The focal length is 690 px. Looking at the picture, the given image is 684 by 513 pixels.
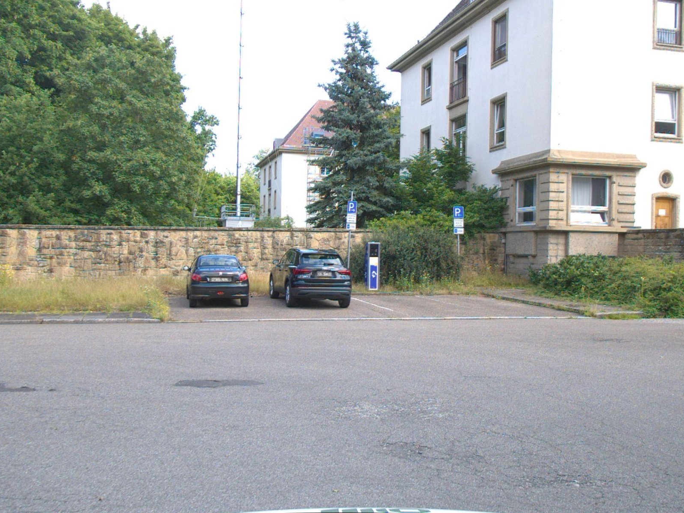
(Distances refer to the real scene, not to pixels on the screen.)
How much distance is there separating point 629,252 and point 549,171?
5.55 meters

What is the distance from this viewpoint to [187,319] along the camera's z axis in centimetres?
1621

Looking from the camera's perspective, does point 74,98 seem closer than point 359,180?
No

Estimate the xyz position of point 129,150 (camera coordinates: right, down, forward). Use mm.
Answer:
(-10931, -5220, 35454)

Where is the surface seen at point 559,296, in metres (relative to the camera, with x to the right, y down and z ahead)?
(7.13, 1.24, 22.68)

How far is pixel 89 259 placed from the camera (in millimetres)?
24999

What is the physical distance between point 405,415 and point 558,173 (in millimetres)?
21995

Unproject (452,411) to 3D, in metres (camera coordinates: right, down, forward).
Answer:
(1.05, 1.40, 6.56)

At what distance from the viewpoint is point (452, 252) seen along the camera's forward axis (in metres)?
26.0

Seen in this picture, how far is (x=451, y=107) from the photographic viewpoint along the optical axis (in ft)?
115

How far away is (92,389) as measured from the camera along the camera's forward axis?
712cm

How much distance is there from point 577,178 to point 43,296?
20.0 metres

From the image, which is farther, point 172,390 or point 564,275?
point 564,275

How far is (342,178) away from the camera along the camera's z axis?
29.2 metres

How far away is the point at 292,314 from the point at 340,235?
10629 millimetres

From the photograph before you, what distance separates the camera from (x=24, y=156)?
35.6 meters

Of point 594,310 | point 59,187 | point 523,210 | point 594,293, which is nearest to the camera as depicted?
point 594,310

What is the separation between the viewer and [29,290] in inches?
728

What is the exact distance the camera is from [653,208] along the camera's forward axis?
27.6 m

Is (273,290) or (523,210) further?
(523,210)

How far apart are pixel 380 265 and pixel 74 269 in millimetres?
11053

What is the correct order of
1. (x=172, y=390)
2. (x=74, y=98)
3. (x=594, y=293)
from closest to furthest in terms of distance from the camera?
1. (x=172, y=390)
2. (x=594, y=293)
3. (x=74, y=98)

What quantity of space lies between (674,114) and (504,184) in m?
7.18
